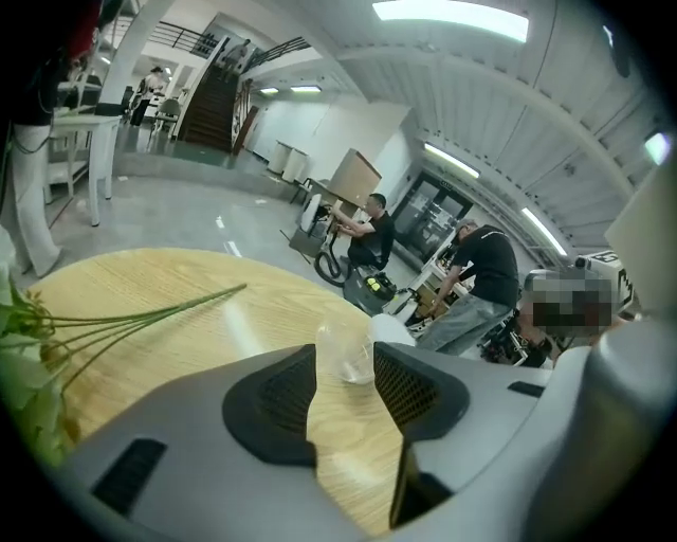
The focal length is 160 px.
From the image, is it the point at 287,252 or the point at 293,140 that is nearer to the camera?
the point at 287,252

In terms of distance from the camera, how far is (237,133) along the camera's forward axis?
2.825 metres

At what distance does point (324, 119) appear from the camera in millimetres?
2989

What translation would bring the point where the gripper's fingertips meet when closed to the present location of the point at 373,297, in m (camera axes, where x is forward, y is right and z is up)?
(1.228, 0.278, -0.206)

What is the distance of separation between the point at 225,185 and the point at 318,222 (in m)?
1.852

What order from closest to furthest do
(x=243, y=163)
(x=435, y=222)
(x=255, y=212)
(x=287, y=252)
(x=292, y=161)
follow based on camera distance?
(x=287, y=252) < (x=255, y=212) < (x=243, y=163) < (x=292, y=161) < (x=435, y=222)

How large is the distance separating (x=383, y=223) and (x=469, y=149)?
286.3 cm

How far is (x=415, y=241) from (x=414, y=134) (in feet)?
10.038

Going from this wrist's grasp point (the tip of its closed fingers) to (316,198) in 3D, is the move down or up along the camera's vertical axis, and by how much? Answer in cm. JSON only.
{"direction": "up", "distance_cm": 78.4}

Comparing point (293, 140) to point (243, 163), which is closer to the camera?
point (243, 163)

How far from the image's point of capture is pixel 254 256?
137.3cm

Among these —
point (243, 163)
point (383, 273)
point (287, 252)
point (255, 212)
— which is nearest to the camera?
point (383, 273)

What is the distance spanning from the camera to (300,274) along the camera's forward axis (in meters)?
1.544

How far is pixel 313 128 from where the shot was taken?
3178mm

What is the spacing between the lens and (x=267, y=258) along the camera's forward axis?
4.742ft

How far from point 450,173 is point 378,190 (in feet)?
7.153

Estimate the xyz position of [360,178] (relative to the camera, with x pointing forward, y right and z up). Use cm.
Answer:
(214.6, 28.6, 130.7)

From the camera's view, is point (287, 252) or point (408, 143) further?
point (408, 143)

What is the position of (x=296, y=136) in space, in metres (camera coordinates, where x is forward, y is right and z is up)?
(3.473, -1.168, 3.519)

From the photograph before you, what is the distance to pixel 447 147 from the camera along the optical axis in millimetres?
2511

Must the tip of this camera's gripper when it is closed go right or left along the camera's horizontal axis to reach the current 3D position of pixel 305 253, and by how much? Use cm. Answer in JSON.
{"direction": "left", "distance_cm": 42.8}

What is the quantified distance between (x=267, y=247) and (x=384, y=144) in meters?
2.741

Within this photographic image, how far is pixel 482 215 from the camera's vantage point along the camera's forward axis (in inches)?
142.76

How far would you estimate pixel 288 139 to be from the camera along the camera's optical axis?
3632 mm

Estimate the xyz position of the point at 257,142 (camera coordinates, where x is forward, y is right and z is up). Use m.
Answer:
(4.358, -2.895, 4.384)

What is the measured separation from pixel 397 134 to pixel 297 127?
273.9 centimetres

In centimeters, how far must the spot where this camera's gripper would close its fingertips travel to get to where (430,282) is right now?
196.3
